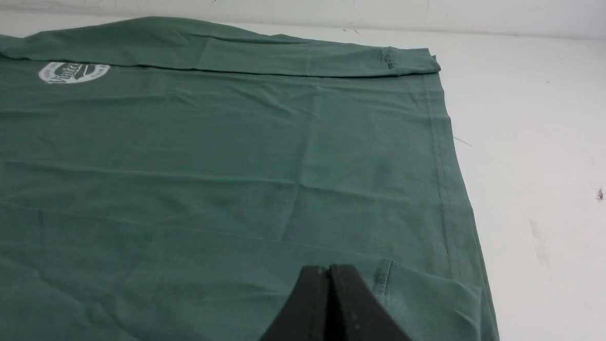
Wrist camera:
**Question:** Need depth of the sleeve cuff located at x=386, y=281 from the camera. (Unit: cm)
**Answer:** It's 30.4 centimeters away.

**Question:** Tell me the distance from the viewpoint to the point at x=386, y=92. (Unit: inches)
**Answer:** It's roughly 21.9 inches from the lens.

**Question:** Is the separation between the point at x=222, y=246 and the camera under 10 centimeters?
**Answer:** no

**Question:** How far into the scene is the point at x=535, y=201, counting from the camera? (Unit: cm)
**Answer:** The point at x=535, y=201 sits about 39.2 centimeters away.

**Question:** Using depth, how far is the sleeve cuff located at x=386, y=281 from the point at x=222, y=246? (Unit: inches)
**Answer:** About 4.5 inches apart.

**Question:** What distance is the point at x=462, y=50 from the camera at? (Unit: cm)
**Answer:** That's 70.0 centimeters.

